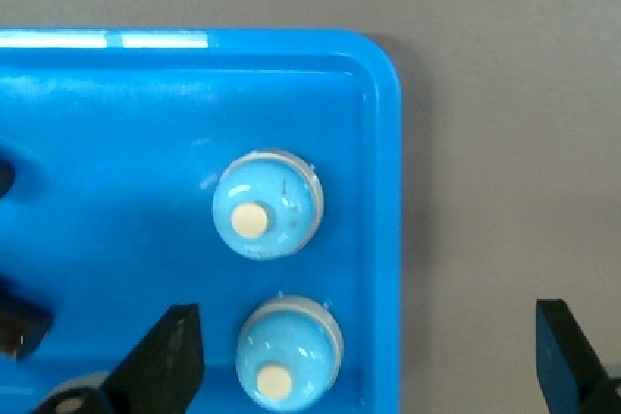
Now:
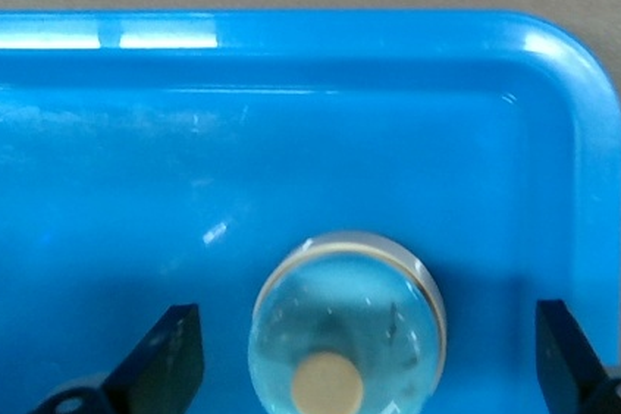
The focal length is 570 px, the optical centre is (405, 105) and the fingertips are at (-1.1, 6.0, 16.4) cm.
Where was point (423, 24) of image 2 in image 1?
[300, 37]
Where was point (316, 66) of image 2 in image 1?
[248, 58]
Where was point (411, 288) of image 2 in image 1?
[298, 175]
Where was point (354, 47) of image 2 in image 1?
[264, 49]
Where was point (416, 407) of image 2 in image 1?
[299, 236]
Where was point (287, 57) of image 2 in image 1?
[229, 55]
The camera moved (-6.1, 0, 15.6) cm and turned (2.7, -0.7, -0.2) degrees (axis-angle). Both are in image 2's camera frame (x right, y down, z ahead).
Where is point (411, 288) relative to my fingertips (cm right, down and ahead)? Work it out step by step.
Same point in image 1: (298, 175)
Lens distortion: small
Without the rotation = (298, 175) rotated by (-2.7, 0.7, 0.2) degrees = (304, 202)
Disparity in x = 304 - 411 = -107 px
Pixels from centre = 304 - 405 = -101 px
Depth = (focal length * move right - pixels from centre * move ahead) / disparity = (570 * (-6.1) - (-101) * 15.6) / (-107) = (-3477 - (-1575.6)) / (-107) = -1901.4 / (-107) = 17.8 cm
Right of the camera = (x - centre x) * depth / focal length = (411 - 405) * 17.8 / 570 = 0.2 cm
Down from the camera = (y - centre y) * depth / focal length = (288 - 105) * 17.8 / 570 = 5.7 cm
Offset = (right, down, depth) - fingertips = (0.2, 5.7, 17.8) - (-1.1, 6.0, 16.4) = (1.3, -0.3, 1.4) cm
Would closing now pinch that exact spot? maybe
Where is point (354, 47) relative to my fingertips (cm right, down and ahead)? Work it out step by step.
Same point in image 1: (264, 49)
Lens distortion: small
Without the rotation = (264, 49) rotated by (-2.7, 0.7, 0.2) degrees = (272, 76)
Disparity in x = 272 - 354 = -82 px
Pixels from centre = 272 - 405 = -133 px
Depth = (focal length * move right - pixels from centre * move ahead) / disparity = (570 * (-6.1) - (-133) * 15.6) / (-82) = (-3477 - (-2074.8)) / (-82) = -1402.2 / (-82) = 17.1 cm
Right of the camera = (x - centre x) * depth / focal length = (354 - 405) * 17.1 / 570 = -1.5 cm
Down from the camera = (y - centre y) * depth / focal length = (47 - 105) * 17.1 / 570 = -1.7 cm
Offset = (right, down, depth) - fingertips = (-1.5, -1.7, 17.1) - (-1.1, 6.0, 16.4) = (-0.4, -7.7, 0.7) cm
Would closing now pinch that exact spot? no
